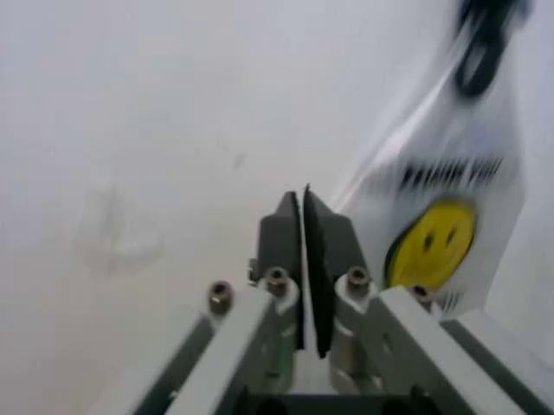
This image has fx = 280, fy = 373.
I'd like the distance from the camera to the spot at pixel [62, 326]. Give it in m. -> About 0.279 m
I'd like the distance from the camera to the spot at pixel [89, 98]. Give it in m. -> About 0.223 m
I'd like the distance from the camera to the spot at pixel [421, 193]. Give it in m. -> About 0.305 m
